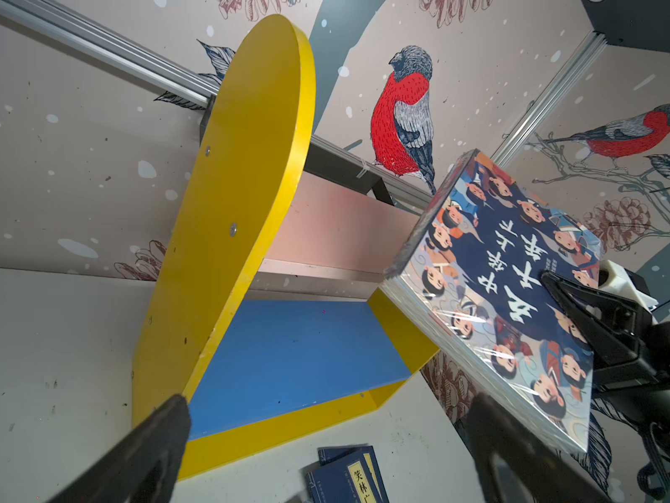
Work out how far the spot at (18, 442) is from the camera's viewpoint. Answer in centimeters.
35.2
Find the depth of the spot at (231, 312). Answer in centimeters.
22.5
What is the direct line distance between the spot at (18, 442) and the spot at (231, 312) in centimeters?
39.0
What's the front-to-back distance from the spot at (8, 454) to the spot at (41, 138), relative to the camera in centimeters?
7.2
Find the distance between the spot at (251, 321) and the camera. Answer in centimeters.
50.5
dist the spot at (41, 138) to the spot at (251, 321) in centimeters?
41.7
